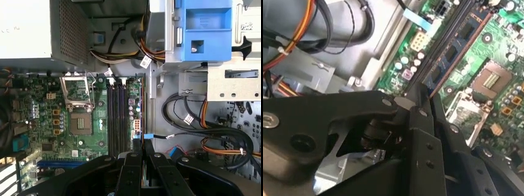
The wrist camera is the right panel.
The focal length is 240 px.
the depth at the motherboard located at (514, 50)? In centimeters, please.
approx. 26.9 centimeters
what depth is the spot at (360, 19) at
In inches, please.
approx. 10.8 inches
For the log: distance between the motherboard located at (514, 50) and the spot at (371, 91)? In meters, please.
approx. 0.221 meters
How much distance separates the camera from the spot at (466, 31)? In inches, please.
approx. 10.1 inches
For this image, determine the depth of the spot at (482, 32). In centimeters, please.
approx. 26.0 centimeters
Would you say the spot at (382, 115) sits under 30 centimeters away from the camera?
yes
